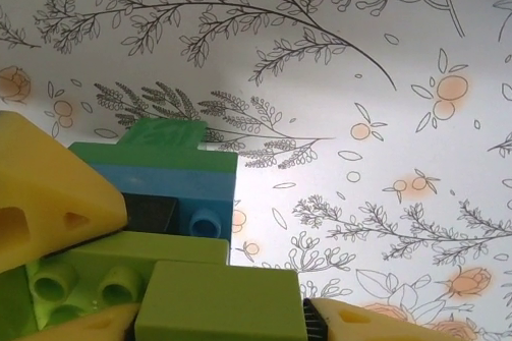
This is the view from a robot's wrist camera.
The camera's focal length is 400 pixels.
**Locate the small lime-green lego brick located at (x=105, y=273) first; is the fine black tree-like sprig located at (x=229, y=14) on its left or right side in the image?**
right

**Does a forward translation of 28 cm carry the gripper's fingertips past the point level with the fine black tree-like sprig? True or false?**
True.

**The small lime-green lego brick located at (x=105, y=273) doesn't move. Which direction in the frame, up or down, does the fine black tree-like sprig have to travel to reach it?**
down

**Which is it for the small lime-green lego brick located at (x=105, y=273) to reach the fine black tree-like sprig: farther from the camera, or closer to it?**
farther

